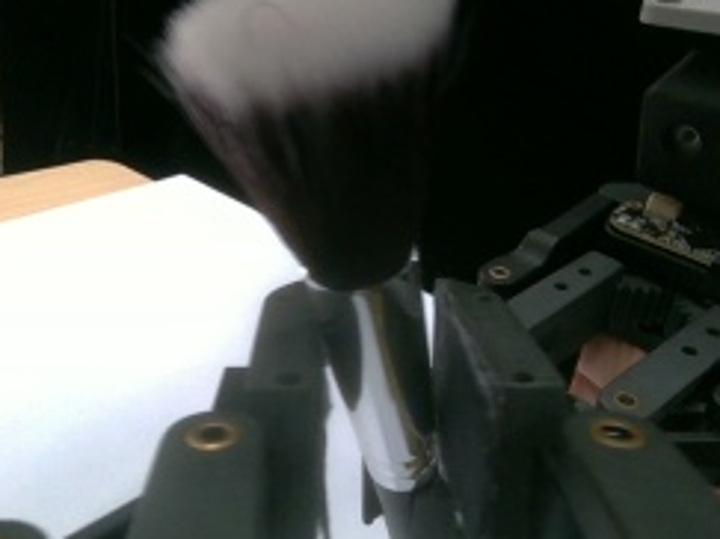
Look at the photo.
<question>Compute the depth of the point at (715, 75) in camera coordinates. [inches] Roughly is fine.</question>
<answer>The point at (715, 75) sits 6 inches from the camera.</answer>
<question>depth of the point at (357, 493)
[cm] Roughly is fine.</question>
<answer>The point at (357, 493) lies at roughly 31 centimetres from the camera.</answer>
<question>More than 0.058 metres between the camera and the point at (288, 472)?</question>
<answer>yes</answer>
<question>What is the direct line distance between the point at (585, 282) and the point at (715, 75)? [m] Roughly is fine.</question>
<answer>The point at (585, 282) and the point at (715, 75) sit about 0.05 metres from each other.</answer>
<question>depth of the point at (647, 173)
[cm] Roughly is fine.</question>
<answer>The camera is separated from the point at (647, 173) by 17 centimetres.</answer>
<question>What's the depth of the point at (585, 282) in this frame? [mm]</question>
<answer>Looking through the camera, the point at (585, 282) is about 164 millimetres away.</answer>
